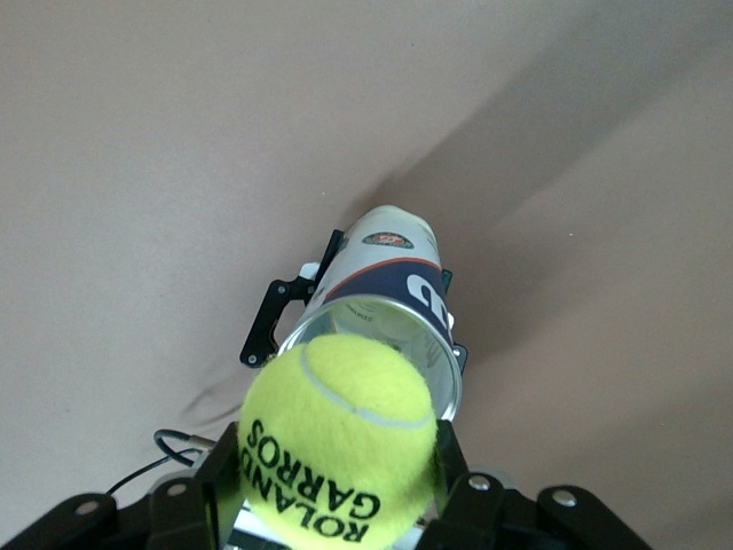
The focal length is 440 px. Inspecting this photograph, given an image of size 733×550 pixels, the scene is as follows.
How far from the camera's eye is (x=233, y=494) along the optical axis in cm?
13.0

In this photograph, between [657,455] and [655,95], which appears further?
[657,455]

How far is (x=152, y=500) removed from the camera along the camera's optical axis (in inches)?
4.23

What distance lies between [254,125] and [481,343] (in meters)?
0.27

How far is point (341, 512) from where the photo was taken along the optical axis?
115mm

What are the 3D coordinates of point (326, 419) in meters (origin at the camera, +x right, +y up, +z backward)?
(-0.011, -0.039, -0.120)

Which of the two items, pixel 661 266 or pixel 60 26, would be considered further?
pixel 661 266

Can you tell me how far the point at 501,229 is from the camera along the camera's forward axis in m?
0.36

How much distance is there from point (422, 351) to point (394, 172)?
0.661ft

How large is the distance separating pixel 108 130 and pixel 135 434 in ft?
1.09

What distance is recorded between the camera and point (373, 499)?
0.12m

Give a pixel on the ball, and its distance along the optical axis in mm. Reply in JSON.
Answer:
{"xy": [338, 440], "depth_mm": 118}

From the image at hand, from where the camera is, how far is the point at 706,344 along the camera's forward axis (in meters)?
0.40

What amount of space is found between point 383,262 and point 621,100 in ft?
0.77

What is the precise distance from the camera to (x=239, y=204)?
1.203 feet

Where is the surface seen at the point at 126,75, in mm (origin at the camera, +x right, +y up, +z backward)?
(-180, 150, -326)

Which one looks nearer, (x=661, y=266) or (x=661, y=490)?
(x=661, y=266)

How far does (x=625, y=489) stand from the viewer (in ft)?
1.61
